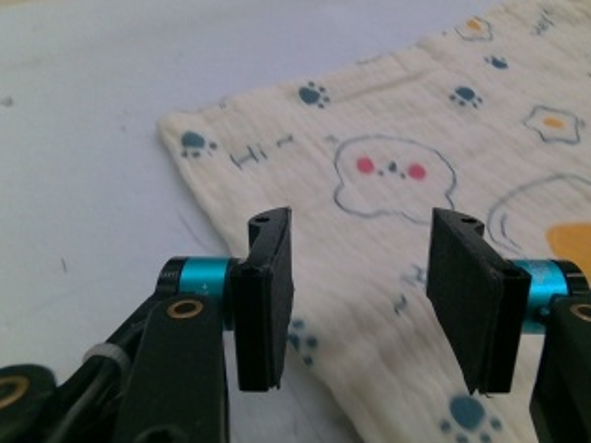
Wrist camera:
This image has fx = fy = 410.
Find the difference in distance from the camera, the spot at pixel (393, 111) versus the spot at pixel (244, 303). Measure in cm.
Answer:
13 centimetres
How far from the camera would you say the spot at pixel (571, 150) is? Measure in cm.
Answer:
19 centimetres
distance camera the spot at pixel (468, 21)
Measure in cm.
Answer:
26 centimetres
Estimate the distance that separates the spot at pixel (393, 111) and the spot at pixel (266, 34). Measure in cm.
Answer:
9 centimetres
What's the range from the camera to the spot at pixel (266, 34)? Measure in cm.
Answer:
24 centimetres
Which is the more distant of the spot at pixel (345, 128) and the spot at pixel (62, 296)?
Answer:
the spot at pixel (345, 128)
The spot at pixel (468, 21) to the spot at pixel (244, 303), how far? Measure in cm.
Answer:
27 centimetres
